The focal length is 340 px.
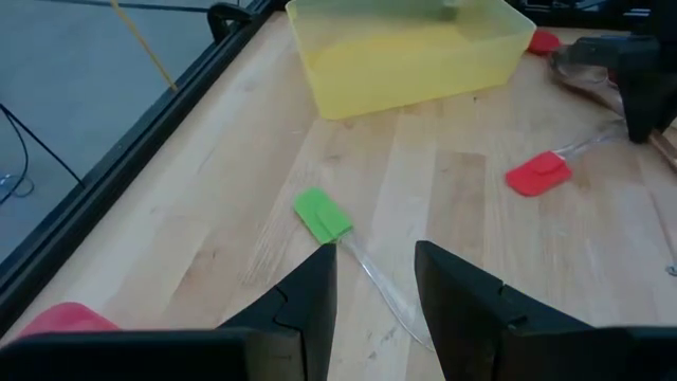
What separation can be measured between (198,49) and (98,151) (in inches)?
38.24

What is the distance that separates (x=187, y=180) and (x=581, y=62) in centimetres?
38.3

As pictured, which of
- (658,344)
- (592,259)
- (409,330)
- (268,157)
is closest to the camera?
(658,344)

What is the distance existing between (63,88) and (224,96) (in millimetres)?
2287

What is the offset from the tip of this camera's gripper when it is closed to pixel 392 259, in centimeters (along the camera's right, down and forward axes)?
(3.2, 3.5, 17.1)

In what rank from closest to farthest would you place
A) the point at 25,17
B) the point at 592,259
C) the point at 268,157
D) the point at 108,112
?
the point at 592,259
the point at 268,157
the point at 108,112
the point at 25,17

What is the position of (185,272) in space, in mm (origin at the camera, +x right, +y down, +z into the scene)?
(-131, 66, 286)

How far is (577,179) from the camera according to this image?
318 millimetres

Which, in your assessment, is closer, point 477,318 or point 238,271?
point 477,318

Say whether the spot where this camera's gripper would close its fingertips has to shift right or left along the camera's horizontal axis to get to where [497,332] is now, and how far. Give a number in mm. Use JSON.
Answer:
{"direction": "right", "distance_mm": 17}

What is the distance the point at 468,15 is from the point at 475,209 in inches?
12.60

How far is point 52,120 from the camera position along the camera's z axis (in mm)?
1858

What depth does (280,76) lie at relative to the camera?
457mm

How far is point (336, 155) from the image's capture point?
35.9 centimetres

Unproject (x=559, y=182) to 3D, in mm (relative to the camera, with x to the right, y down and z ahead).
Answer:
(202, -11, 315)

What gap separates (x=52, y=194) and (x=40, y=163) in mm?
262

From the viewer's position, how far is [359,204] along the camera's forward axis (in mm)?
318

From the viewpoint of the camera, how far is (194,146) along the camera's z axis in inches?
15.11

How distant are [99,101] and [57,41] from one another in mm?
987

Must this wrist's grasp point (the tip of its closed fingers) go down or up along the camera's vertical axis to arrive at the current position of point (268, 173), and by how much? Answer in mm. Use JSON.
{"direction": "up", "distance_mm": 41}

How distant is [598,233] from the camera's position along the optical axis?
0.282 meters

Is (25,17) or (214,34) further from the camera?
(25,17)

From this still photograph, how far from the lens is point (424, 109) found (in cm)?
39.5

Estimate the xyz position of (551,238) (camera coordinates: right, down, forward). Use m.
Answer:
(0.174, 0.037, 0.282)

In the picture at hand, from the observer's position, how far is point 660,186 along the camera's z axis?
0.307 m

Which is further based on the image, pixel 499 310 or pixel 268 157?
pixel 268 157

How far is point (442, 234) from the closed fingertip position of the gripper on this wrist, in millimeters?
198
